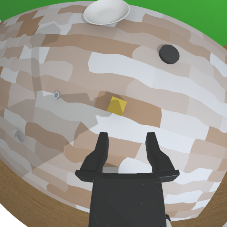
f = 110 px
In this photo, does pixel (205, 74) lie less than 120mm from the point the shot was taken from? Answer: nope
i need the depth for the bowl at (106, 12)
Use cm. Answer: 23.1cm
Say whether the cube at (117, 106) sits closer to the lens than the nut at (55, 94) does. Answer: yep
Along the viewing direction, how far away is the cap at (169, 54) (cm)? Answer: 21.6cm
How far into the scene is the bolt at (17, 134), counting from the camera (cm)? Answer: 25.5cm
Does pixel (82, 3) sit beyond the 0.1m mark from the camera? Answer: yep
